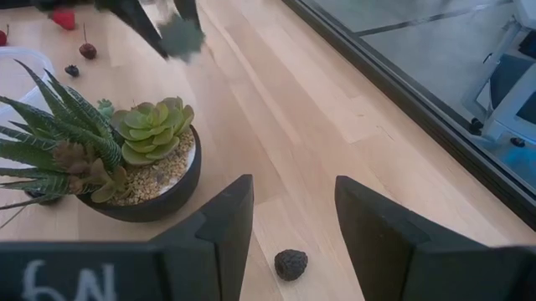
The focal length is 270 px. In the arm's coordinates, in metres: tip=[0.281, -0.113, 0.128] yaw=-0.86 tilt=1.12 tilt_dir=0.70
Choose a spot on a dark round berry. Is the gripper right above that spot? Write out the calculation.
Dark round berry: at (291, 263)
Where the gripper would land: (273, 296)
Error right in the picture: about 0.014 m
Error up in the picture: about 0.019 m
Picture right, in the arm's axes = (cos(yaw), sin(yaw)) = (cos(-0.86), sin(-0.86)) = (0.652, -0.758)
Picture up, in the arm's axes = (-sin(yaw), cos(yaw)) = (0.758, 0.652)
Move = error right * picture right + error up * picture up = 0.014 * (0.652, -0.758) + 0.019 * (0.758, 0.652) = (0.024, 0.002) m
Target = tip + move = (0.281, -0.113) + (0.024, 0.002) = (0.305, -0.111) m
Distance to move = sqrt(0.024^2 + 0.002^2) = 0.024 m
Lined up (within 0.02 m)? 0.024 >= 0.02, so no
